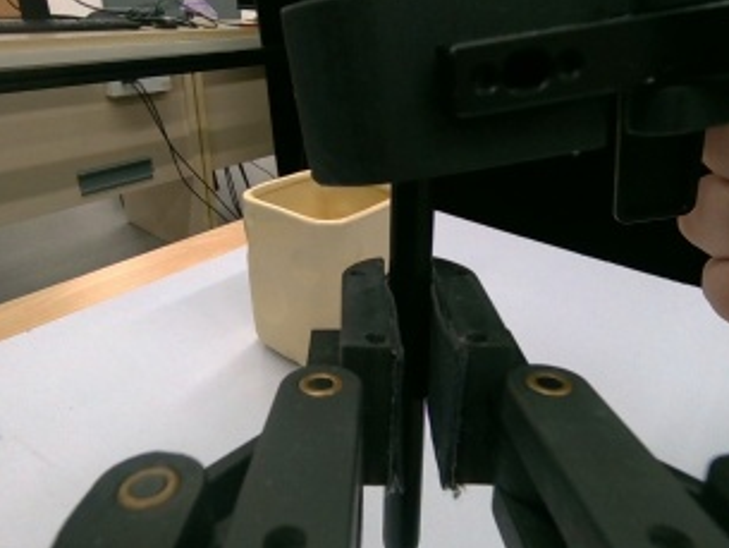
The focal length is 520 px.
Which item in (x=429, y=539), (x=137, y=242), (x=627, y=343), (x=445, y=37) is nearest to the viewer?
(x=445, y=37)

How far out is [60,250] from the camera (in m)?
1.839

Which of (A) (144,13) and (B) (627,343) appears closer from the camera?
(B) (627,343)

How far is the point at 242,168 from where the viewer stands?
1.753 m

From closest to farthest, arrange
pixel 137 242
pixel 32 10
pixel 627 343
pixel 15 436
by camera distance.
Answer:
pixel 15 436
pixel 627 343
pixel 32 10
pixel 137 242

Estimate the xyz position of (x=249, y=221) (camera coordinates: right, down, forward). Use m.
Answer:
(-0.068, -0.031, 0.306)

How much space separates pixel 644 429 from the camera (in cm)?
29.6

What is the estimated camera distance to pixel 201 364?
1.113 ft

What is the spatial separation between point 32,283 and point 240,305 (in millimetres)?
1555

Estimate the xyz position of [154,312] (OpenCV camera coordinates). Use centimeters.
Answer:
(-16.1, 2.9, 39.3)

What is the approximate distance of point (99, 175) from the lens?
138.1 centimetres

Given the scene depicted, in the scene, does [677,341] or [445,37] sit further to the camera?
[677,341]

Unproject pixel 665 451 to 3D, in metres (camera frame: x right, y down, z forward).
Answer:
(0.163, 0.096, 0.282)

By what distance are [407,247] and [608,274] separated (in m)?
0.429

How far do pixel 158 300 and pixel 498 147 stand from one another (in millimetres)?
393

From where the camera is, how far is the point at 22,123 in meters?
1.205

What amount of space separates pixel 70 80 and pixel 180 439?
0.927 metres

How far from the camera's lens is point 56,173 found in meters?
1.301

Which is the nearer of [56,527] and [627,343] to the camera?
[56,527]

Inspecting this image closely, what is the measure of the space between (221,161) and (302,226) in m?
1.453

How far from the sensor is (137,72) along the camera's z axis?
1.061 metres

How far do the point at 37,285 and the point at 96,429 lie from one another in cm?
160.0

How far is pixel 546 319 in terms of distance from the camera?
1.291 ft
